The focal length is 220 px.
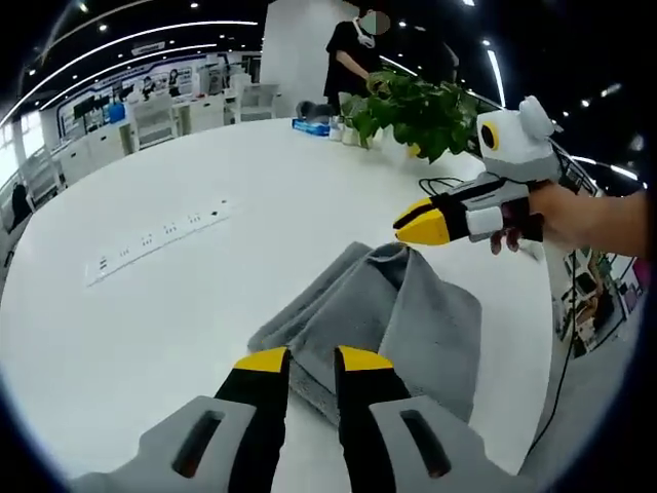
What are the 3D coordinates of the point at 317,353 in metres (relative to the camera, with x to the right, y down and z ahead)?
(-0.003, 0.078, 0.153)

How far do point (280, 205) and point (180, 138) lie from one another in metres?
0.637

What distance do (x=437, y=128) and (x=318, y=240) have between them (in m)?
0.437

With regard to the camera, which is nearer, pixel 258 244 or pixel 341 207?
pixel 258 244

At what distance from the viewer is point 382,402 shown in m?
0.061

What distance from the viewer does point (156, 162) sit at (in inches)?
17.43

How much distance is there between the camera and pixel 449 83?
0.390 m

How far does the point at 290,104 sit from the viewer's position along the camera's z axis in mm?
2364

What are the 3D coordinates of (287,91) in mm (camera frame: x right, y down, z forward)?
(-450, -2126, 2332)

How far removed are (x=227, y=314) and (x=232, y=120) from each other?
2.619 meters

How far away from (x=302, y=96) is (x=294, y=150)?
2.401 metres

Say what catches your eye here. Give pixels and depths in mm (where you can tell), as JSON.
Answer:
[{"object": "worktop", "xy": [258, 216], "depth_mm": 316}, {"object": "plant", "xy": [416, 108], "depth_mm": 419}, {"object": "white table", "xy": [206, 298], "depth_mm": 205}, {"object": "grey towel", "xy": [396, 318]}, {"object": "power strip", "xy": [154, 239], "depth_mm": 249}]

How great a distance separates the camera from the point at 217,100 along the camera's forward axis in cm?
176.4

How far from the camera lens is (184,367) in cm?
14.8

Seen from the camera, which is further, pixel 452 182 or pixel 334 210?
pixel 452 182

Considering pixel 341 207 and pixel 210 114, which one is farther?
pixel 210 114

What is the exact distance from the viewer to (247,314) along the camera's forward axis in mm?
201

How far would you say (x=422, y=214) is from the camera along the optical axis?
184 mm
